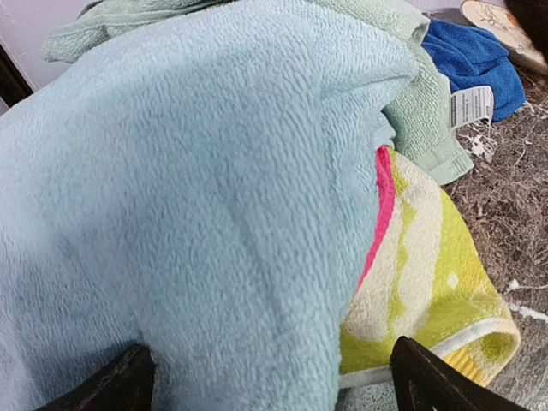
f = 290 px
Quick check: fingertips to the white label, along the approach axis, how far (millimetres)? No need to be exact.
80 mm.
Needed: the hand-frame displacement taking the fingertips to the royal blue towel at pixel x=468, y=55. Report lengths in millimetres. No need to be exact.
Right by 178 mm, up by 131 mm, forward by 173 mm.
For alignment with the white label, what lateral step should the arm take (millimetres)? No need to be exact.
Right by 113 mm.
How far is the light blue towel at pixel x=189, y=207 laterally from where the fingertips are (millimetres)? No need to be exact.
Left by 23 mm.
Up or down from the gripper's aim in the wrist cam: how far to the white label (millimetres)? No need to be exact.
Up by 86 mm.
I need the approach-axis distance from the fingertips to the light blue towel at pixel x=189, y=207. Report lengths in millimetres. No need to be exact.
8 mm.
